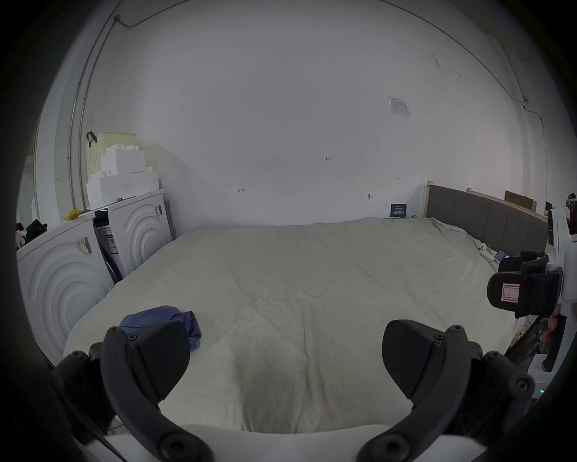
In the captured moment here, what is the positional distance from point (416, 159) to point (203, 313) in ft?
5.892

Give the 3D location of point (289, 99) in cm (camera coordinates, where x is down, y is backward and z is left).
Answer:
(-94.3, -104.5, -1.0)

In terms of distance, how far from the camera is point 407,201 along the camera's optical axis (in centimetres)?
132.6

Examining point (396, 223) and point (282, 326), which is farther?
point (396, 223)

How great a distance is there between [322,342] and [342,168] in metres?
1.178

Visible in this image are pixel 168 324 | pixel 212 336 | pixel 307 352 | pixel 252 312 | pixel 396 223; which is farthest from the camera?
pixel 396 223

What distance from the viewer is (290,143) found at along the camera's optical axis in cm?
115.3

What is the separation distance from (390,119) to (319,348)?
5.233ft

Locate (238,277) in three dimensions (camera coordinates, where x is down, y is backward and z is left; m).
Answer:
(0.170, -0.618, 0.185)

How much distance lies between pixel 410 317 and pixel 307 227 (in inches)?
34.08

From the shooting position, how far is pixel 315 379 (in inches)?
10.49

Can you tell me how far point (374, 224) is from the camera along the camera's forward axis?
3.780 ft

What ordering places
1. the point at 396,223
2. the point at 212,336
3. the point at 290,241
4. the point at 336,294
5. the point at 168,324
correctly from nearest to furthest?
1. the point at 168,324
2. the point at 212,336
3. the point at 336,294
4. the point at 290,241
5. the point at 396,223

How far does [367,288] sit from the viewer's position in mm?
532

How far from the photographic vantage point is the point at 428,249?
0.725 metres

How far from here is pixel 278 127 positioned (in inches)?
43.76

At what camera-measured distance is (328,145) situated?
3.835 ft

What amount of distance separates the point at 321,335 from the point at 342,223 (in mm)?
948

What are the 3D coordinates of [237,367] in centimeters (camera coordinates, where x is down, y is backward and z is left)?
(28.9, -29.2, 10.7)

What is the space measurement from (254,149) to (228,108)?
0.389m

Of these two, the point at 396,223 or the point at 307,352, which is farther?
the point at 396,223

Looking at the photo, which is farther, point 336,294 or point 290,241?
point 290,241

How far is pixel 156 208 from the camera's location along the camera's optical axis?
100.1 centimetres
